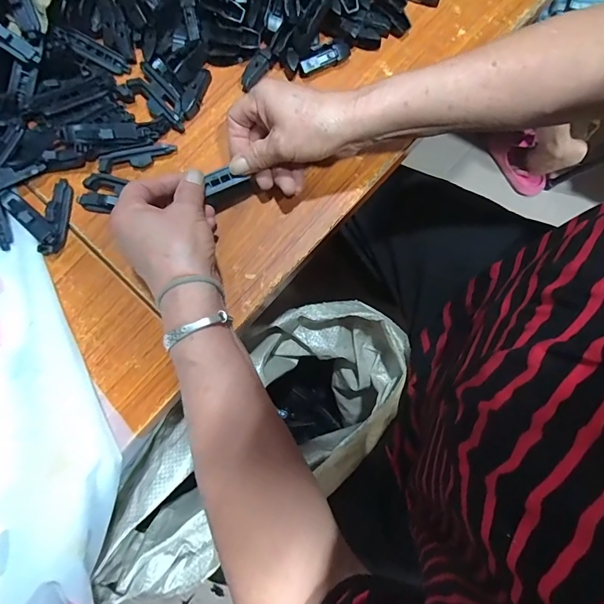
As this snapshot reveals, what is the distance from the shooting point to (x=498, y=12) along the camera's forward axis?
0.391 meters

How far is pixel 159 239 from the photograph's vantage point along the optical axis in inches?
11.46

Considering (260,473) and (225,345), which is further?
(225,345)

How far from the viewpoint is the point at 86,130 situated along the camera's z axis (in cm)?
38.3

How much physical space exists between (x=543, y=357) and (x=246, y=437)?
0.617 ft

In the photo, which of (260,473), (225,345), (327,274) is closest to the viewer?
(260,473)

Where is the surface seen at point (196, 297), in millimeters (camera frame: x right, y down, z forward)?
(-72, -4, 278)

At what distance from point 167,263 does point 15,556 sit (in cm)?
27.6

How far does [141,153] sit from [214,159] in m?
0.068

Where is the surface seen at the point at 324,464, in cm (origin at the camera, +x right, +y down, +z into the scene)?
(2.6, 17.7, 44.3)

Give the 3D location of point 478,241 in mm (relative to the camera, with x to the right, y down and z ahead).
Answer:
(207, -71, 448)

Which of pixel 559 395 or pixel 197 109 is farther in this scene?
pixel 197 109

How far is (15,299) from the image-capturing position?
391 millimetres

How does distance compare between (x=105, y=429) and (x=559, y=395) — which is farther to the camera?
(x=105, y=429)

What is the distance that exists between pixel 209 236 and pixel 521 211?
36.49 inches

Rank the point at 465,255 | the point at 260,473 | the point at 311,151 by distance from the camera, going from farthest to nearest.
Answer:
1. the point at 465,255
2. the point at 311,151
3. the point at 260,473

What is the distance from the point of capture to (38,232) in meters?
0.385

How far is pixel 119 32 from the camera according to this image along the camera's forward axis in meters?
0.402

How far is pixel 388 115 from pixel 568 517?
0.288m

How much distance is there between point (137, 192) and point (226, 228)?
0.292 feet

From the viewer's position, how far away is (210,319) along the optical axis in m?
0.276

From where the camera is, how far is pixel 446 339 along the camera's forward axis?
0.415 metres

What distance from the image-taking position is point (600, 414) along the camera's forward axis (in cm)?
19.2
